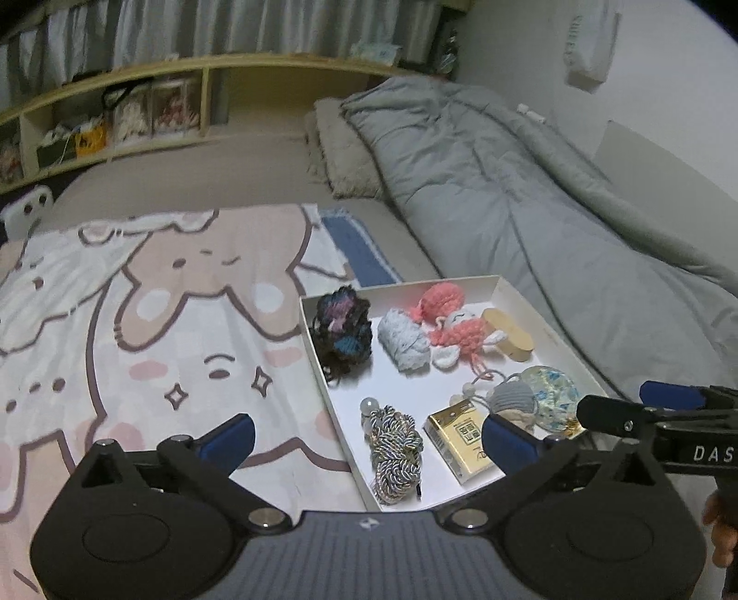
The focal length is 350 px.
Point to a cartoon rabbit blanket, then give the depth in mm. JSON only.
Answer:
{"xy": [137, 332], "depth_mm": 361}

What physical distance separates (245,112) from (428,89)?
2.400 ft

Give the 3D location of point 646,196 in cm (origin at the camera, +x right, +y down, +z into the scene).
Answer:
(72.0, -36.5, 61.6)

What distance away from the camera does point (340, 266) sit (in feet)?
1.658

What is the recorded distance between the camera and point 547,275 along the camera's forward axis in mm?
454

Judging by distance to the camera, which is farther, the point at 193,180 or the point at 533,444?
the point at 193,180

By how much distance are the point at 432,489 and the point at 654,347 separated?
0.328 metres

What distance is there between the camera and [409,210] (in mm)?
666

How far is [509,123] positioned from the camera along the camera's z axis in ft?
2.302

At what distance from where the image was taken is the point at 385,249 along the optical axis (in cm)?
62.9

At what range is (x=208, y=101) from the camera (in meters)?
0.814

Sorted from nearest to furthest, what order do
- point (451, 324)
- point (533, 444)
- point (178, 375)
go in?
point (533, 444) → point (178, 375) → point (451, 324)

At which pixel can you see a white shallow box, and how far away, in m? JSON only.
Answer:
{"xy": [511, 290], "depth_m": 0.482}

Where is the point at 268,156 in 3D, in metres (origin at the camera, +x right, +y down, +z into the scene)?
(-0.289, -0.522, 0.868)

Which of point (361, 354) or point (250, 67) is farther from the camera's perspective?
point (250, 67)

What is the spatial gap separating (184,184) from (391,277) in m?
0.573

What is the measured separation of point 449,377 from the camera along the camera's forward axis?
15.70 inches

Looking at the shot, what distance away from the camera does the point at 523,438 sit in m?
0.105

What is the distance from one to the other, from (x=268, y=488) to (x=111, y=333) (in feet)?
0.937
